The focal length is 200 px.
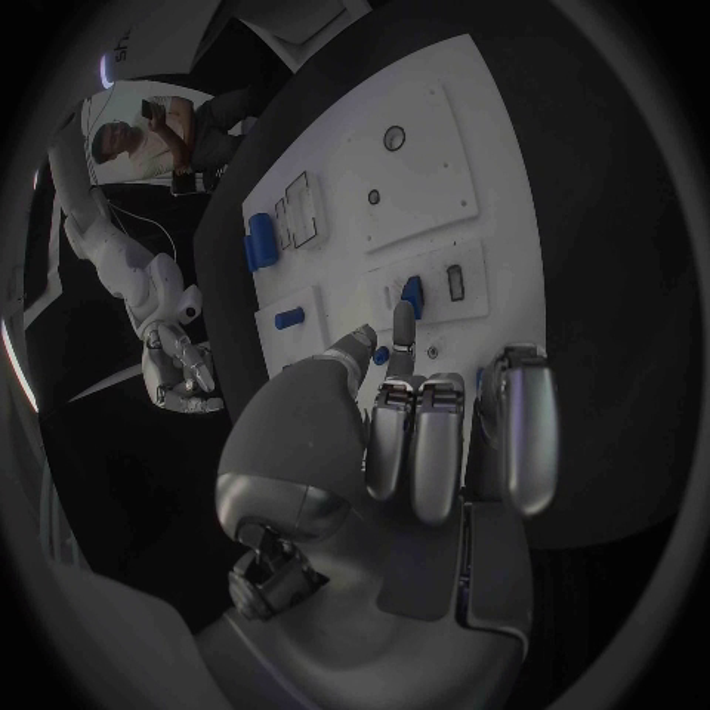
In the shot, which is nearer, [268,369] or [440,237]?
[440,237]

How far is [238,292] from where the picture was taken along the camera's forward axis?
36.1 centimetres

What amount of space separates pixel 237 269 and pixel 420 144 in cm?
36.4

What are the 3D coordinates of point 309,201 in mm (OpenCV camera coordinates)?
(-55, -138, 198)

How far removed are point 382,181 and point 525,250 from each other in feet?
0.448

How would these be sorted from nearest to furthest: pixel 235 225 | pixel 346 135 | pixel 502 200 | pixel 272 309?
1. pixel 502 200
2. pixel 346 135
3. pixel 272 309
4. pixel 235 225

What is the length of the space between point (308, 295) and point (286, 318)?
3.6cm

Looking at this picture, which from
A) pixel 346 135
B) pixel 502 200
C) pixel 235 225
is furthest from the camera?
pixel 235 225

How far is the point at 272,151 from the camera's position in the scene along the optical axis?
23.7 cm

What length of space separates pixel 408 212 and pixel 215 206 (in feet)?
1.555

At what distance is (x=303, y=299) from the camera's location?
0.242 m

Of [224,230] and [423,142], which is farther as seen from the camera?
[224,230]

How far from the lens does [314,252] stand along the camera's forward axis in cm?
23.2

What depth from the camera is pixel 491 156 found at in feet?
0.374

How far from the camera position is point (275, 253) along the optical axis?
256 mm

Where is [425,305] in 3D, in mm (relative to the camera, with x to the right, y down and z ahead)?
(59, -36, 172)

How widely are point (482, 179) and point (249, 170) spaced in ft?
1.207

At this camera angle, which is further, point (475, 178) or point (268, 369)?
point (268, 369)

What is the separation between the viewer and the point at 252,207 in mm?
276

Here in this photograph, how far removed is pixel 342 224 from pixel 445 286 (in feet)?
0.405

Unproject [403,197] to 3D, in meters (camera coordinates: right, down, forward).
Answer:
(0.040, -0.114, 0.157)

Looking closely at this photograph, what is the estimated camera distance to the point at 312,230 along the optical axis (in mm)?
202

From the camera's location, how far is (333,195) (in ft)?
0.659
